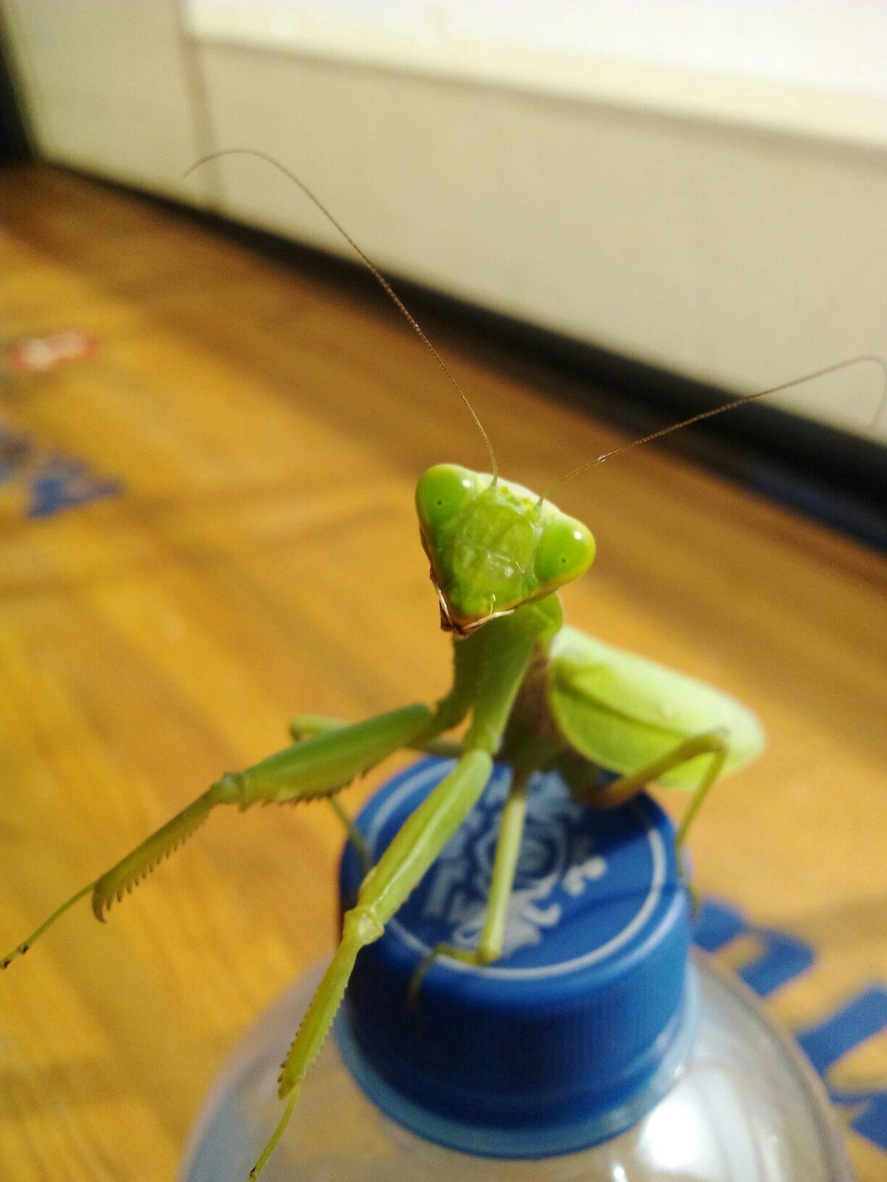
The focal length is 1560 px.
Find the depth of the blue bottle cap.
a: 12.5 centimeters
b: 6.2 centimeters
c: 4.4 centimeters
d: 8.8 centimeters
a
Does the blue bottle cap measure less than 5 centimeters from side to side?
a: Yes
b: No
a
